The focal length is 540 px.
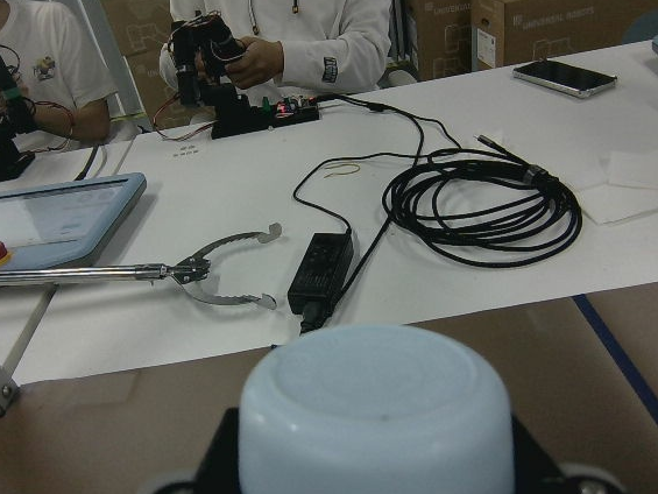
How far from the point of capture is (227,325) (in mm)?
573

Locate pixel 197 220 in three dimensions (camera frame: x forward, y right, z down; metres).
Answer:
(0.751, -0.183, -0.037)

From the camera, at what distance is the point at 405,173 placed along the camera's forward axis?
0.730 meters

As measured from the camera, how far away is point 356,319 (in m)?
0.550

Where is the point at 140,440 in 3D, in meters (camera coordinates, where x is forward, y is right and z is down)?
(0.383, -0.133, 0.136)

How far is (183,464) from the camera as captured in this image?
0.363m

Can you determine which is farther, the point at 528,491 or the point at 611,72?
the point at 611,72

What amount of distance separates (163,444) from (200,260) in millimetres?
297

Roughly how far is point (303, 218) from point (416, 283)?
0.662ft

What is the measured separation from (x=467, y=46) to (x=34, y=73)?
216.4cm

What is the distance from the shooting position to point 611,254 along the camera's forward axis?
56.5 centimetres

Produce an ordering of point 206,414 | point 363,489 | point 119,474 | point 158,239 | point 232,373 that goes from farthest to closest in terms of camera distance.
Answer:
point 158,239, point 232,373, point 206,414, point 119,474, point 363,489

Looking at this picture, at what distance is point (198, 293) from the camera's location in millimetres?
601

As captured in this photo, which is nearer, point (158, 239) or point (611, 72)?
point (158, 239)

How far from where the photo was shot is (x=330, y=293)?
1.797ft

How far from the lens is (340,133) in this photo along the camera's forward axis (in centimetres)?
90.1

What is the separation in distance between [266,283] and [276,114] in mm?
452

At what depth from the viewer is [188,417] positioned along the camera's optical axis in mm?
393

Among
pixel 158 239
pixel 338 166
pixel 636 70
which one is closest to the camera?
pixel 158 239

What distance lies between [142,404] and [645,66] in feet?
3.096

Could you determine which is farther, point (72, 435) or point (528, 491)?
point (72, 435)

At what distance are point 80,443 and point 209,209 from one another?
0.431 metres

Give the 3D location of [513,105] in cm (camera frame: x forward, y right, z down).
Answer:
(87.7, 29.9, -23.0)
